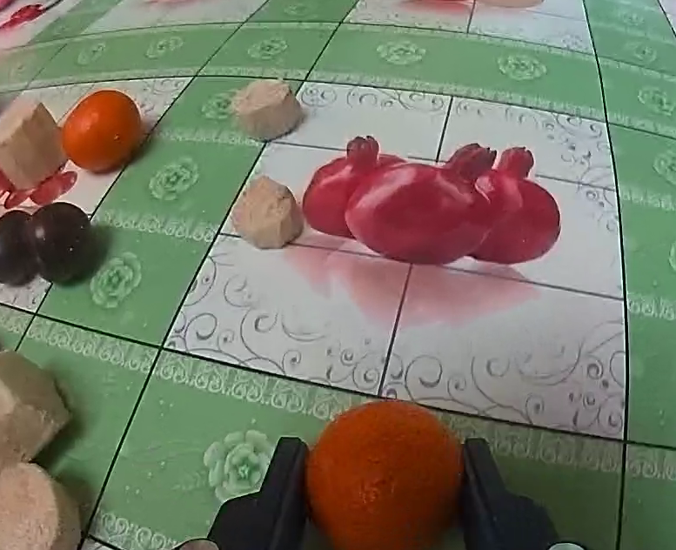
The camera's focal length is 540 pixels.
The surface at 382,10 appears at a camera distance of 0.276 m.
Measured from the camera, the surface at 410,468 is 0.097 m away.
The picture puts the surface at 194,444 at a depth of 0.135 m.
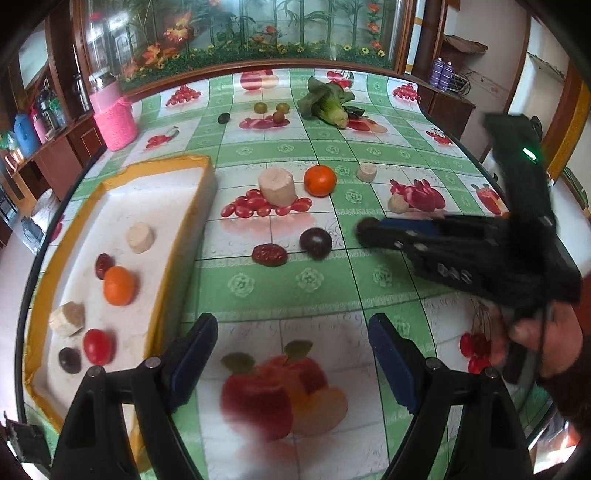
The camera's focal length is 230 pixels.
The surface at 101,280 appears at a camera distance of 0.173 m.
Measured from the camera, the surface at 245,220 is 0.224 m away.
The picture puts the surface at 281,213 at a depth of 0.229 m.
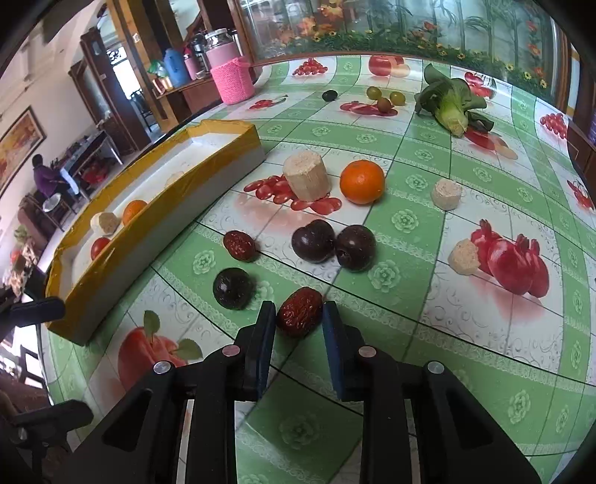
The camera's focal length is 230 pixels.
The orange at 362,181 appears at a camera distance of 0.151 m.
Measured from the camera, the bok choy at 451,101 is 0.198 m away.
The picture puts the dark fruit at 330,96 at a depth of 0.314 m.
